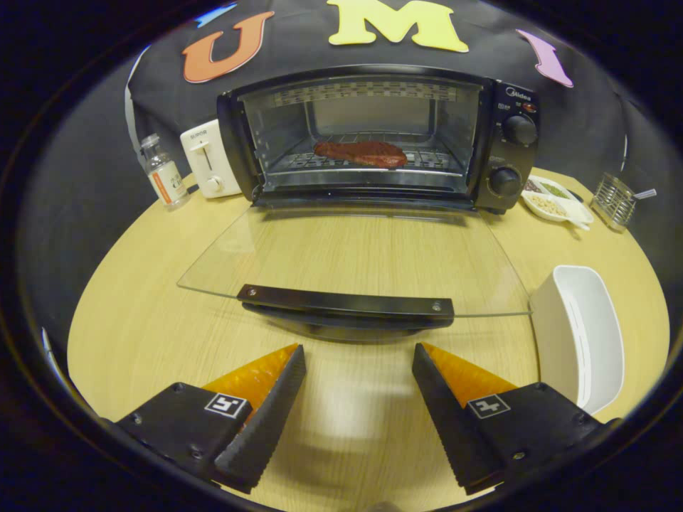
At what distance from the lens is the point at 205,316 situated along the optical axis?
0.180 metres

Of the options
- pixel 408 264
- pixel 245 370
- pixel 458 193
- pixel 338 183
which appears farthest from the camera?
pixel 338 183

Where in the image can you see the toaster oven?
[506,100]

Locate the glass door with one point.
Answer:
(357, 253)

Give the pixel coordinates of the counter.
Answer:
(143,321)

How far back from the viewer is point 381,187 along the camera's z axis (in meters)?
0.250

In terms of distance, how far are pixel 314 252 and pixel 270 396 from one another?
16.8cm

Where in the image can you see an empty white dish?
[580,335]

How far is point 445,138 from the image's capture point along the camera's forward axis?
0.283 metres

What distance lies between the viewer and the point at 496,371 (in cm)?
10.9

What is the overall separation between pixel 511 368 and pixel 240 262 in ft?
0.891

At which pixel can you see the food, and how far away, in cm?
(361, 152), 25.6 cm

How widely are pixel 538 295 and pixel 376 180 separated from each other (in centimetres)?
22.1

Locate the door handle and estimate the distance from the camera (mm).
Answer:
(348, 303), 125 mm

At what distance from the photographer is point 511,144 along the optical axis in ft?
0.520

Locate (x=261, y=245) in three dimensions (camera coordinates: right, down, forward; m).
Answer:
(-0.092, -0.014, 0.252)

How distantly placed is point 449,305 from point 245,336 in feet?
0.495

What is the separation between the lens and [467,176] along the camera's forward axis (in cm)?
21.6

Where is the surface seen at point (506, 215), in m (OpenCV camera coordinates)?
(0.226, -0.067, 0.253)

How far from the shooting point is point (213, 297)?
199 mm

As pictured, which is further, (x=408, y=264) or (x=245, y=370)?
(x=408, y=264)

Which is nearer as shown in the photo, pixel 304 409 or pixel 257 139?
pixel 304 409

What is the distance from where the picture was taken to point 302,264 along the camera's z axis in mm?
219
